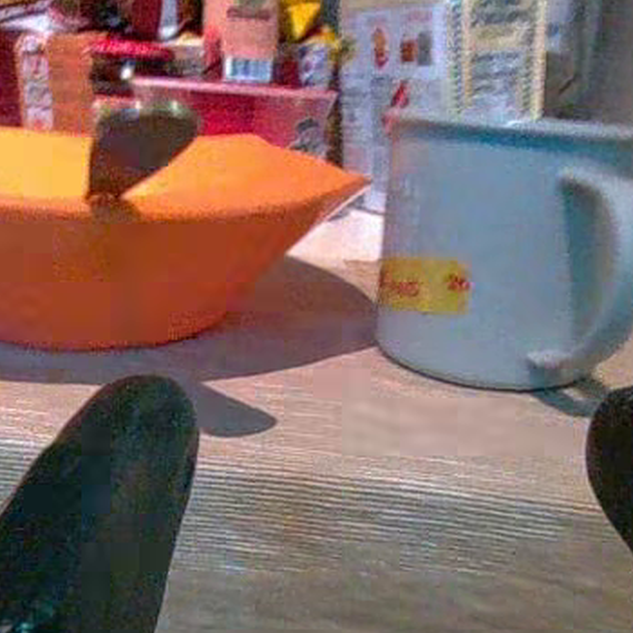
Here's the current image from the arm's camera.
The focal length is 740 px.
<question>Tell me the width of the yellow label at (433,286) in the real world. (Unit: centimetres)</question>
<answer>Best guess: 1.7 cm.</answer>
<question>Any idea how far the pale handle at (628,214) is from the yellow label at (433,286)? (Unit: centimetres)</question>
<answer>Around 6.1 cm.</answer>
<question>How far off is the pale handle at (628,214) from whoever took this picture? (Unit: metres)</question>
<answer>I'd estimate 0.183 m.</answer>
